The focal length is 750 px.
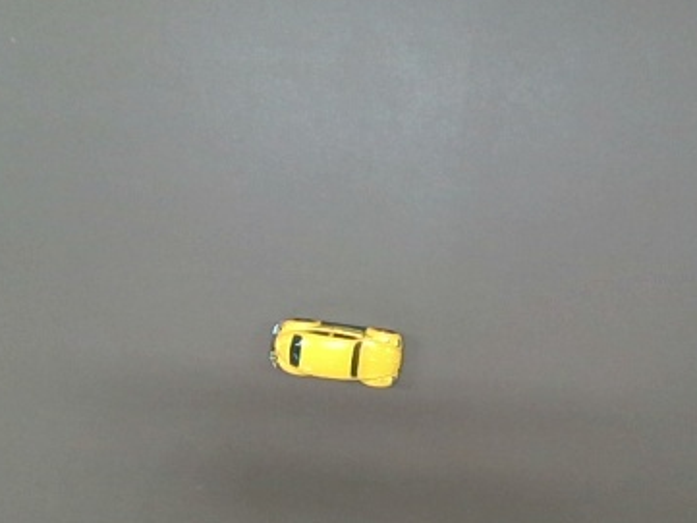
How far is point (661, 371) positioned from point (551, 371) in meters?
0.095

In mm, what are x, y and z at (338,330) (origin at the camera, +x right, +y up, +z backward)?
(-7, -58, -621)

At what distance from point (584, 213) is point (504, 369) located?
149 mm

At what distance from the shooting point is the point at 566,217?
626 millimetres

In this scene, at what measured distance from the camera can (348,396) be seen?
64.5cm

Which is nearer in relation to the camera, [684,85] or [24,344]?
[684,85]

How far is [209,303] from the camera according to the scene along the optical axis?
0.645 meters

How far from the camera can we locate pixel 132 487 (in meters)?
0.658

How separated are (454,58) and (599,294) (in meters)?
0.233

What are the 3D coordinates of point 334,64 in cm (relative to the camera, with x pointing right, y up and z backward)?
(-1.1, 16.3, -62.5)

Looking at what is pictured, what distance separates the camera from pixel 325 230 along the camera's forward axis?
2.087ft

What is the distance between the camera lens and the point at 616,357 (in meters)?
0.633

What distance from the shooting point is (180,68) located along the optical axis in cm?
63.1

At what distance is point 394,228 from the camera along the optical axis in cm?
63.3

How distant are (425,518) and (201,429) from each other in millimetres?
210

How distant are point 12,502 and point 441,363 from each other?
1.299ft

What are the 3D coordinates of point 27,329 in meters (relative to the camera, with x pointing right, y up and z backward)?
(-0.275, -0.058, -0.653)

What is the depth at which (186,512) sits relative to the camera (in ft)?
2.160

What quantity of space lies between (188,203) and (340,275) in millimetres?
142
